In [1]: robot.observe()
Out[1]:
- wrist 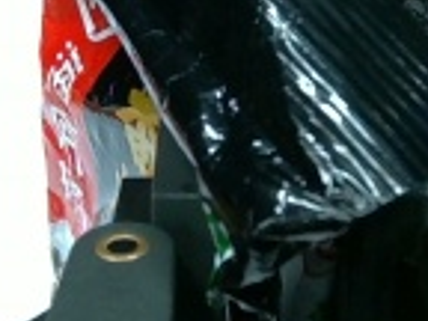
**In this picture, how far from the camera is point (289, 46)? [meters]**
Point (289, 46) lies at roughly 0.074 meters from the camera.

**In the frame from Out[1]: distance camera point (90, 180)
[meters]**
From the look of it, point (90, 180) is 0.160 meters from the camera.

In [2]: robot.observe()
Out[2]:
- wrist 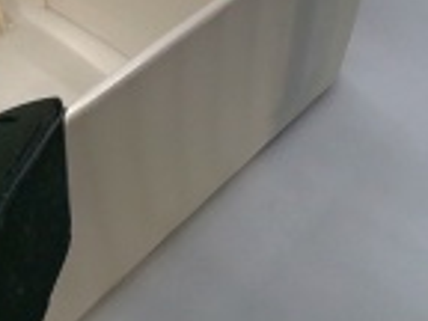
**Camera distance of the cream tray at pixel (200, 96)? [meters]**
The camera is separated from the cream tray at pixel (200, 96) by 0.162 meters.

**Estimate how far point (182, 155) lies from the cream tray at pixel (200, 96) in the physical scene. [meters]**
distance from the cream tray at pixel (200, 96) to point (182, 155) is roughly 0.021 meters

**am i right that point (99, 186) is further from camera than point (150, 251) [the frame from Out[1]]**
Yes

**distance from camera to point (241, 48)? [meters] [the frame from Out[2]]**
From where the picture was taken, point (241, 48) is about 0.164 meters away.

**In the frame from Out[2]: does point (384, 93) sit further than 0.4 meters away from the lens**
No

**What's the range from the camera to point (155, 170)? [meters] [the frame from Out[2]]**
The distance between the lens and point (155, 170) is 0.167 meters.

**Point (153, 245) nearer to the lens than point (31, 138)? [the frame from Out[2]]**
No

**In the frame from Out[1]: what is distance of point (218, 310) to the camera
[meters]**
Point (218, 310) sits 0.078 meters from the camera.

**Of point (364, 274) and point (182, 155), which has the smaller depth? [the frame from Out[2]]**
Point (364, 274) and point (182, 155) differ in depth, and the closer of them is point (182, 155).

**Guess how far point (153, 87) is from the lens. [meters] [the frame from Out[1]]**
Point (153, 87) appears at a camera distance of 0.081 meters.

